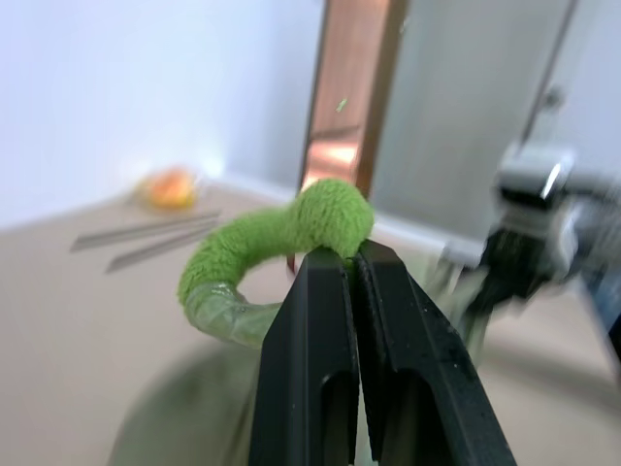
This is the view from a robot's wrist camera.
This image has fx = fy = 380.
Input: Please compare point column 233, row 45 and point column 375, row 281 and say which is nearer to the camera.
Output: Point column 375, row 281.
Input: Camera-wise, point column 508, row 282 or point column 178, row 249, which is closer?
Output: Point column 508, row 282.
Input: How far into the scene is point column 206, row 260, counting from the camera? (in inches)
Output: 4.7 in.
